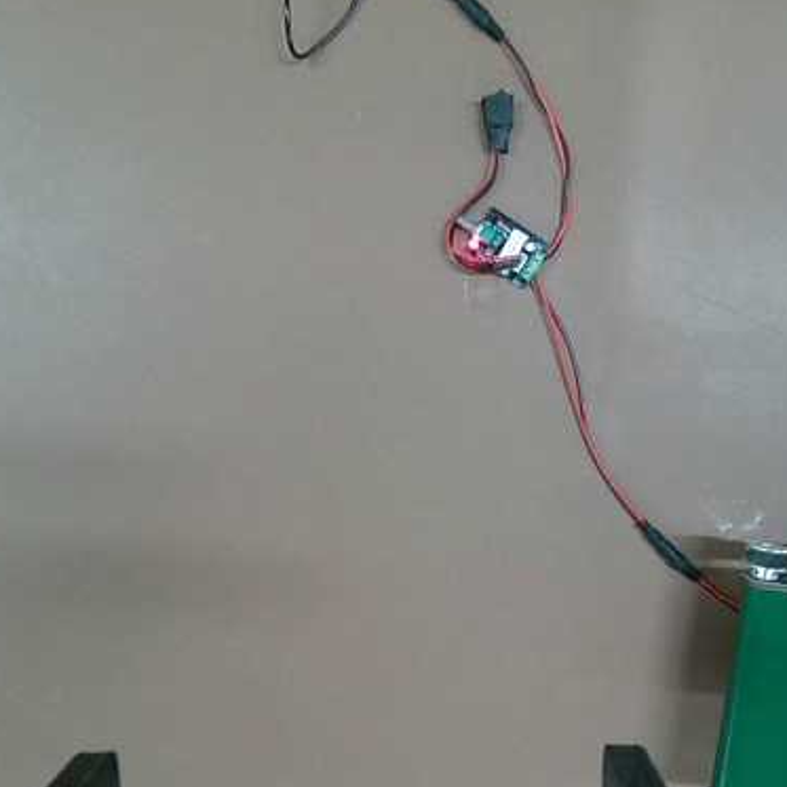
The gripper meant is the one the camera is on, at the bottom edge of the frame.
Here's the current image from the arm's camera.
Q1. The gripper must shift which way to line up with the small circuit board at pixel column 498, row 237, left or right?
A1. Right.

